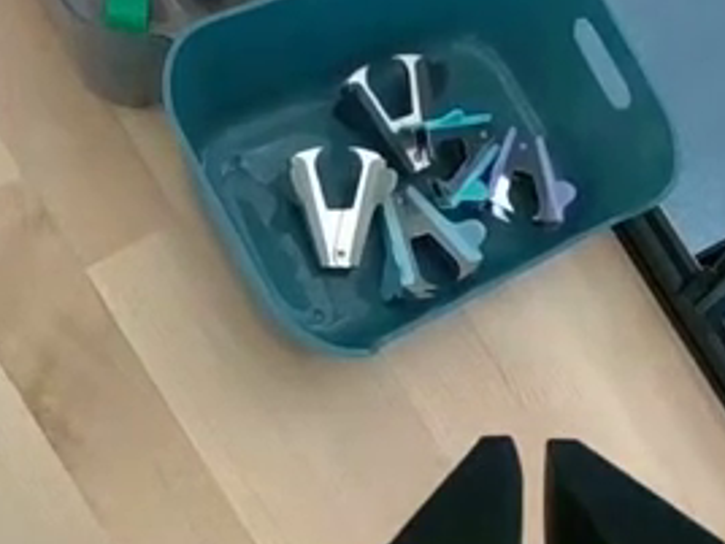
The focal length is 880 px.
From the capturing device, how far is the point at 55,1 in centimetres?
39.1

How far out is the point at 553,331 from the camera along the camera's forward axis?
0.440 meters

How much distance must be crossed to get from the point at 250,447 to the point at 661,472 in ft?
0.680

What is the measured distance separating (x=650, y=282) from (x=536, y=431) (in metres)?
0.106

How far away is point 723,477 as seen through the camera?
1.443 ft

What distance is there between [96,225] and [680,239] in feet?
0.952

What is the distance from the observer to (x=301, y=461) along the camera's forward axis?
39.3 centimetres

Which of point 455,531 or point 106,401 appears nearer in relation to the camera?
point 455,531

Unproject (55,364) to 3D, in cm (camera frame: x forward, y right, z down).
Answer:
(38.1, -12.7, 3.9)

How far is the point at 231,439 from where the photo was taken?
388 mm

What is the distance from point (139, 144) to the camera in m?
0.415

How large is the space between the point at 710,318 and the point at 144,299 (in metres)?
0.279

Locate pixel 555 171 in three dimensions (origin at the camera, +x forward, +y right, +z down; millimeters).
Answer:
(446, 99, -51)

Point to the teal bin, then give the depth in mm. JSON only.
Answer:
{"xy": [580, 44], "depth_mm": 420}

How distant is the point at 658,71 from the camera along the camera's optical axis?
1.567 m

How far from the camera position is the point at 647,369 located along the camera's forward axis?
0.447 m

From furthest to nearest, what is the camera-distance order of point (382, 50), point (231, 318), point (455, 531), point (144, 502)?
point (382, 50)
point (231, 318)
point (144, 502)
point (455, 531)
